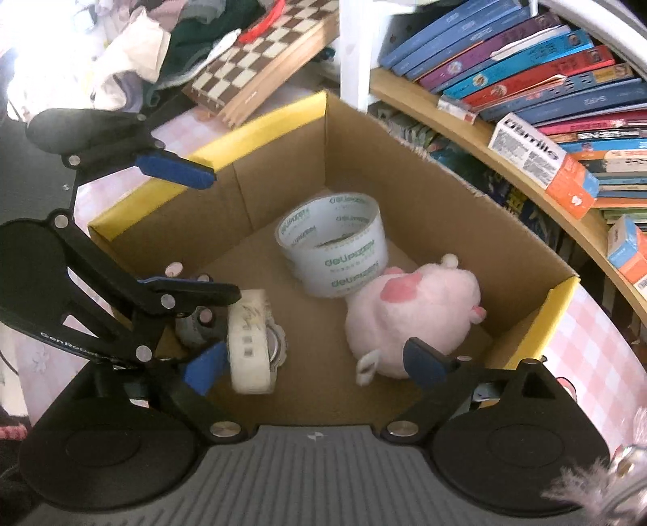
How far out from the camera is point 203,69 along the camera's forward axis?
39.3 centimetres

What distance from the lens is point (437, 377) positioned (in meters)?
0.099

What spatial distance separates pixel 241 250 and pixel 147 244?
96 millimetres

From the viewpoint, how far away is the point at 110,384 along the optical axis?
0.064 metres

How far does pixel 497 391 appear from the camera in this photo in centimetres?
7.0

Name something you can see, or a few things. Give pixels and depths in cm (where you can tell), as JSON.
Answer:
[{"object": "tape roll", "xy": [336, 243]}, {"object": "pink plush", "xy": [413, 312], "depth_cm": 16.3}, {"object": "watch", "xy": [251, 344]}]

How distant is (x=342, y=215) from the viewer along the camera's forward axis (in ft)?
0.856

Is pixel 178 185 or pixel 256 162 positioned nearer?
pixel 178 185

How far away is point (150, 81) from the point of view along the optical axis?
0.357 metres

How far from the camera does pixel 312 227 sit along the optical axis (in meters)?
0.266

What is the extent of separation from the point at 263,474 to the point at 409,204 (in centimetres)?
21.3

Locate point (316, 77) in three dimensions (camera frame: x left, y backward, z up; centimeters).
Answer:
(-0.6, -46.5, 34.6)

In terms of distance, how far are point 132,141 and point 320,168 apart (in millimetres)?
187

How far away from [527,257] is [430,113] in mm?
263

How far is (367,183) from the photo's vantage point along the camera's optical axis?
0.248 meters

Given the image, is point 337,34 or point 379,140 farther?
point 337,34

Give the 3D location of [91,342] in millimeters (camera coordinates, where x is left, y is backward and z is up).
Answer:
(82, -88, -27)

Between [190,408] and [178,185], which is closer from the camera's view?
[190,408]
